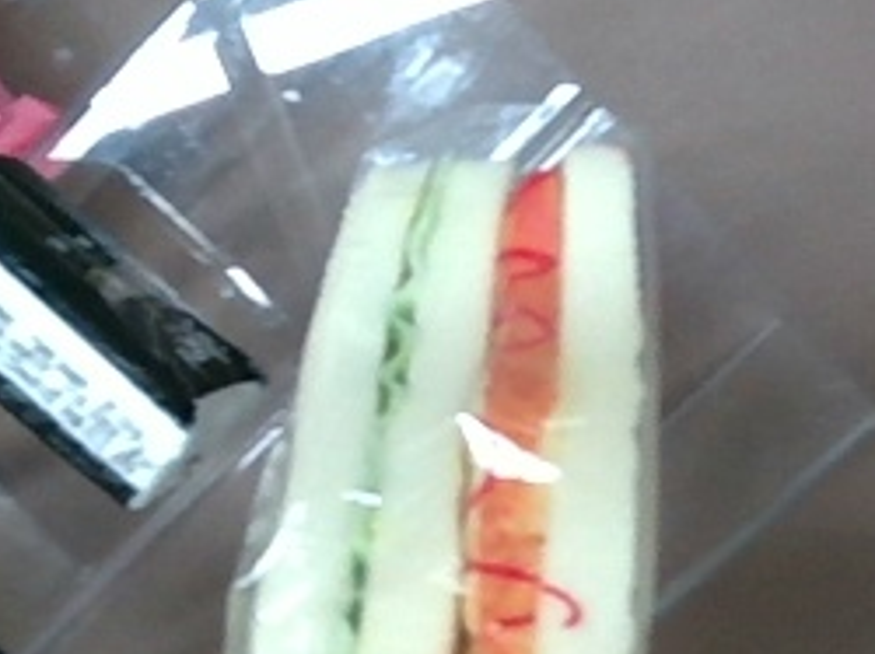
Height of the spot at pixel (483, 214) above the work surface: 16.2cm
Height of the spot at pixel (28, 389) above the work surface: 14.1cm
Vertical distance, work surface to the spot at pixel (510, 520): 20.5cm
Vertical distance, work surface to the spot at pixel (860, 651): 0.0cm
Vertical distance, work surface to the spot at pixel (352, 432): 19.2cm
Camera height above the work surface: 38.7cm
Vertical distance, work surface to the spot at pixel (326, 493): 20.0cm
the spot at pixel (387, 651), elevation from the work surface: 21.8cm
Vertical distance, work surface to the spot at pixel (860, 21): 0.0cm
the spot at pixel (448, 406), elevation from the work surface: 19.1cm
